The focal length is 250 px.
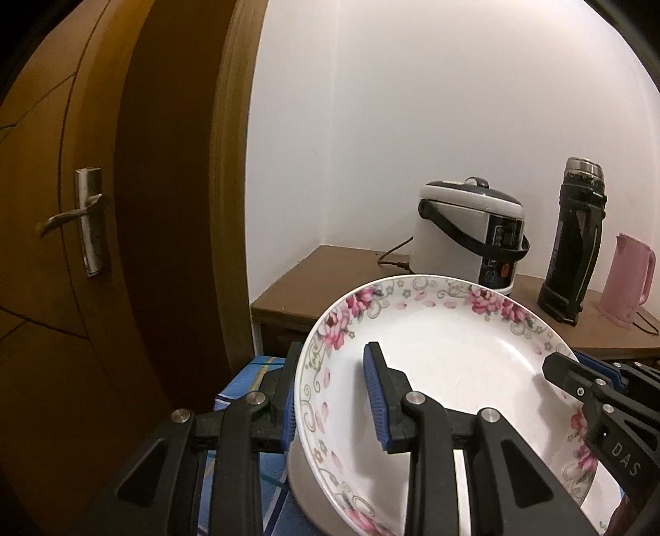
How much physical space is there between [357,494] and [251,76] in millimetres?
375

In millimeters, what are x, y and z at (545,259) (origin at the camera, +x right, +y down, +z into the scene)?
(666, -76, 578)

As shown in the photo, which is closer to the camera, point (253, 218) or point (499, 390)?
point (499, 390)

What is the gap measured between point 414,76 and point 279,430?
771 millimetres

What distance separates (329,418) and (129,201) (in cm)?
35.6

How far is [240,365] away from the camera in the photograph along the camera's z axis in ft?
1.075

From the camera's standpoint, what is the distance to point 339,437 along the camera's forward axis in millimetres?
92

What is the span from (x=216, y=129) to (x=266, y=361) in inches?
11.48

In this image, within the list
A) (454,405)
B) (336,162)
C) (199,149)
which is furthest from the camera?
(336,162)

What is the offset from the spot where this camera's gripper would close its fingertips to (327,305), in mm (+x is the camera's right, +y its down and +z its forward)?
(-6, -3, 245)

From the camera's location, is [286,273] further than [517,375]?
Yes

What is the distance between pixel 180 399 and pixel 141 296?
205 millimetres

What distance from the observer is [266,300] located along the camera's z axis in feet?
1.230

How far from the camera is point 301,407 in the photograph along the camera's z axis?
0.078m

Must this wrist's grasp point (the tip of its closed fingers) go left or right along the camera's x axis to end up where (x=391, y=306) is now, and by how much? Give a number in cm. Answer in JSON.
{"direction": "right", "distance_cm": 3.7}

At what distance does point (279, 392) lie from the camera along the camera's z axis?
81mm

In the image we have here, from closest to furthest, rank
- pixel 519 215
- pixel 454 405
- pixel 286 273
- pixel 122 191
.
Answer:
pixel 454 405 < pixel 122 191 < pixel 519 215 < pixel 286 273

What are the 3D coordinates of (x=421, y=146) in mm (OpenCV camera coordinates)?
(234, -360, 561)

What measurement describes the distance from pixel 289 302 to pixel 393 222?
1.321 feet

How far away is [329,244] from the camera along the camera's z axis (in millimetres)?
705

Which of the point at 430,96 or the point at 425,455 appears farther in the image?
the point at 430,96

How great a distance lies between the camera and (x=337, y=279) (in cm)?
47.6

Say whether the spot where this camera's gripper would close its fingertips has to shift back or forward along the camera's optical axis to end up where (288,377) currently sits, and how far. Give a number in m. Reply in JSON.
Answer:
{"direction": "back", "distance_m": 0.041}

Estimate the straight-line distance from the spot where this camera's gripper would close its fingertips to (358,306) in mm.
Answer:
28

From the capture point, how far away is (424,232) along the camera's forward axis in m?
0.389

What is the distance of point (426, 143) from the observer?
0.555m

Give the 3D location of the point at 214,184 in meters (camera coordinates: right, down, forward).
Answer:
(-0.121, -0.103, 0.228)
